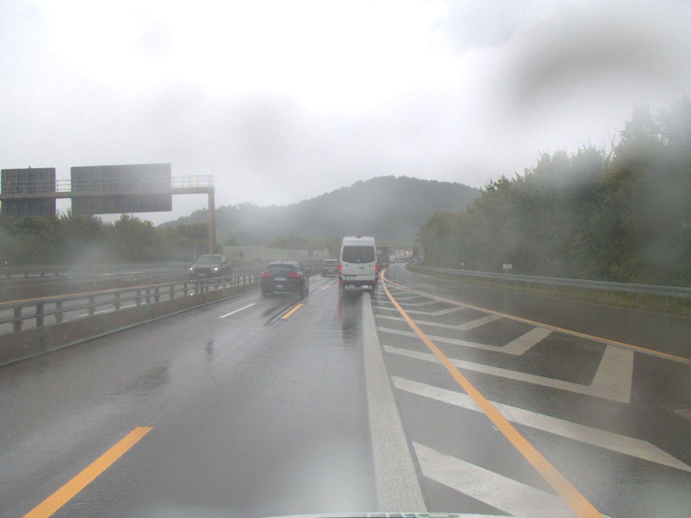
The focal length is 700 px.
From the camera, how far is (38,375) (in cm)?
1104

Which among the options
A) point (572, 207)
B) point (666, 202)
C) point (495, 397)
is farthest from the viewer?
point (572, 207)

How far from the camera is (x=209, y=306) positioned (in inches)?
939

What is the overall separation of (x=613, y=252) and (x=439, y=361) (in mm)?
25757

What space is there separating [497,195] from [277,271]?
31.0m

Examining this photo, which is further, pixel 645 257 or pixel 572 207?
pixel 572 207

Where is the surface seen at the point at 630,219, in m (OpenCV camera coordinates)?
(12.83, -1.67, 31.01)

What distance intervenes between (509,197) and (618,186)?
46.2ft

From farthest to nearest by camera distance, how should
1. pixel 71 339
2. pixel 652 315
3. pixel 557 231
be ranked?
pixel 557 231 → pixel 652 315 → pixel 71 339

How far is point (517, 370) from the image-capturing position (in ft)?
32.9

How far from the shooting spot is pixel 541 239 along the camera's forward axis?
46.2 metres

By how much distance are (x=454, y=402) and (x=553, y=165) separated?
124ft

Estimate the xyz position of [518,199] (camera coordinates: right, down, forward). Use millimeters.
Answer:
(11768, -3856, 47174)

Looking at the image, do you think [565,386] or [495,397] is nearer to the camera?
[495,397]

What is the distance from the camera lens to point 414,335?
1490 cm

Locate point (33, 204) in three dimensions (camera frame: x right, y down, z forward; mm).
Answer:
(-28883, -4801, 65446)

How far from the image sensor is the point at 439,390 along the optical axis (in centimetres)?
823

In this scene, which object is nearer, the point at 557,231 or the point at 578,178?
the point at 578,178

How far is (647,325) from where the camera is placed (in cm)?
2426

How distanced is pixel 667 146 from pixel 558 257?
39.7ft

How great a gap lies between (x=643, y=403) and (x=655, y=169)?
26144 mm

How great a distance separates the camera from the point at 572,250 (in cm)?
3609

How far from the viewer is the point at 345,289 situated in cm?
3377
